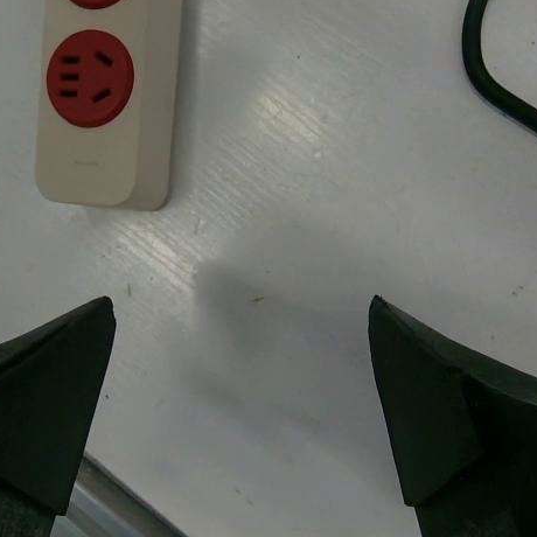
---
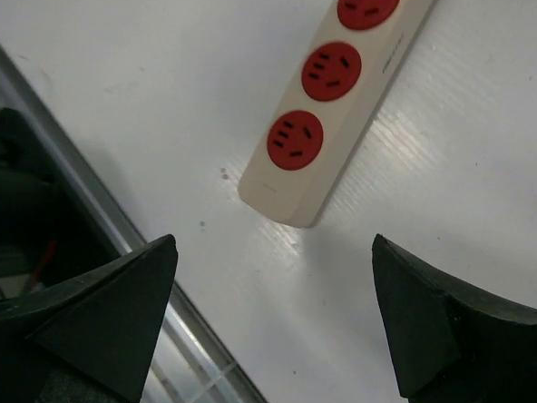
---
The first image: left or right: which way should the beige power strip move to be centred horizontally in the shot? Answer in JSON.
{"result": "right"}
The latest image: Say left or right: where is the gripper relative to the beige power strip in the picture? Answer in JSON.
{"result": "left"}
